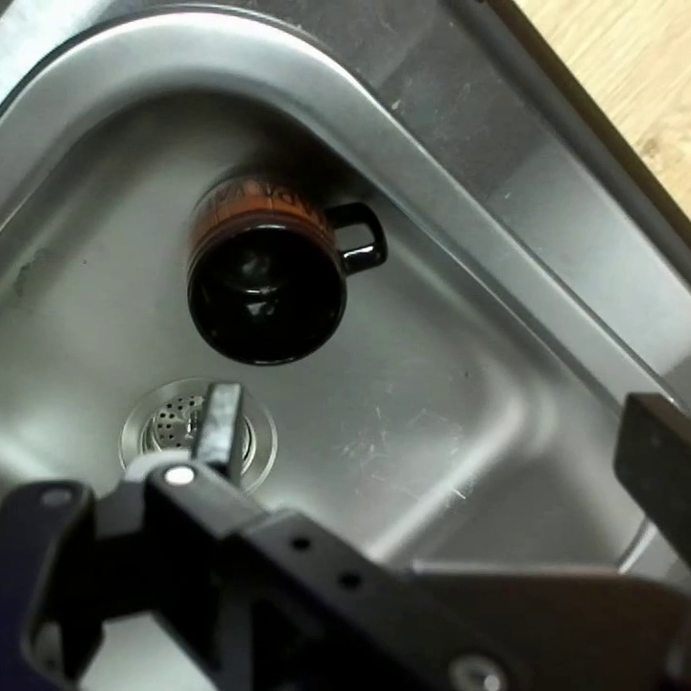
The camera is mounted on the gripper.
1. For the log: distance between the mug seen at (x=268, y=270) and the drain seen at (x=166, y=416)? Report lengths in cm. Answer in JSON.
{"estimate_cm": 16.3}
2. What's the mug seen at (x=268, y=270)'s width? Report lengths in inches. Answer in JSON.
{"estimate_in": 3.6}
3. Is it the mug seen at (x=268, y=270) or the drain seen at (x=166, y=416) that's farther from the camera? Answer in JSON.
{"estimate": "drain"}
